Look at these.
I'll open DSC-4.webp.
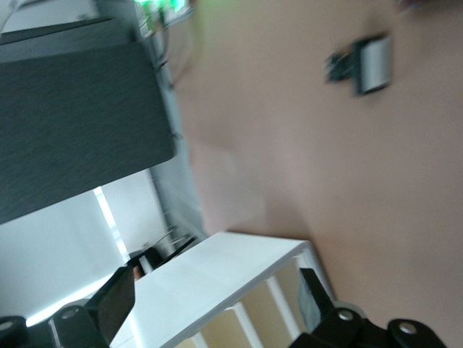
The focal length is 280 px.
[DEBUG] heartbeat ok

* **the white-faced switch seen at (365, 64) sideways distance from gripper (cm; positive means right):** 12.9
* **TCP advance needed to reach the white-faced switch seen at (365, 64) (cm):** 10.1
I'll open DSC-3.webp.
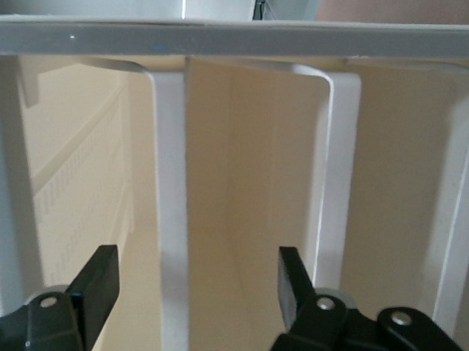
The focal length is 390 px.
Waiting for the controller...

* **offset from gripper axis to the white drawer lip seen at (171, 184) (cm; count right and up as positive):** [-0.9, 4.2]
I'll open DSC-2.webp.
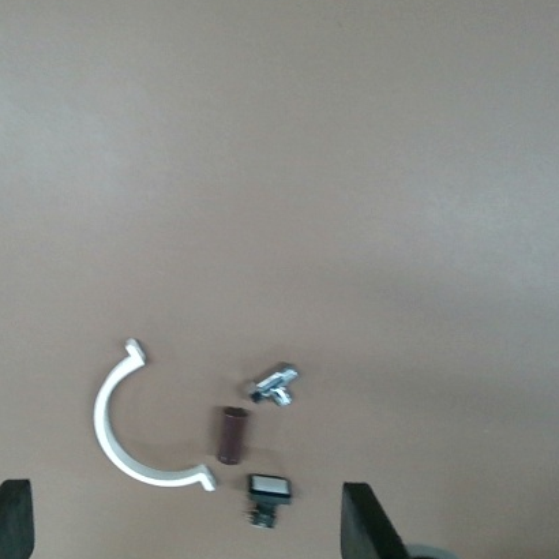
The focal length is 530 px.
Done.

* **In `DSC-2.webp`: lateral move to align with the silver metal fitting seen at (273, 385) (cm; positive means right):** 7.0
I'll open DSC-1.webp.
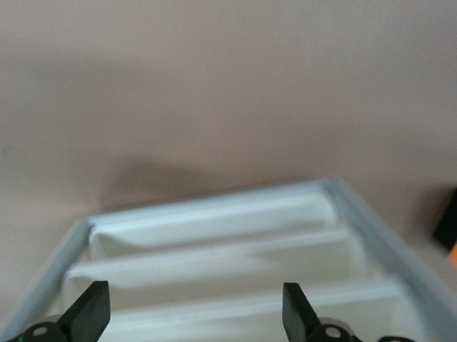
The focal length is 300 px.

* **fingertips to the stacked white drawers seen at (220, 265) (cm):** 8.7
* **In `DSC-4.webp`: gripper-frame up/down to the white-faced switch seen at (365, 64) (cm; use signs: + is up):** 15.6
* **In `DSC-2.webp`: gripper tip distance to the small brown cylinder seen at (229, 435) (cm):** 44.8
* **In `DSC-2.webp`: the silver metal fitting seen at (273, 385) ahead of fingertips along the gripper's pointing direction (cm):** 43.2
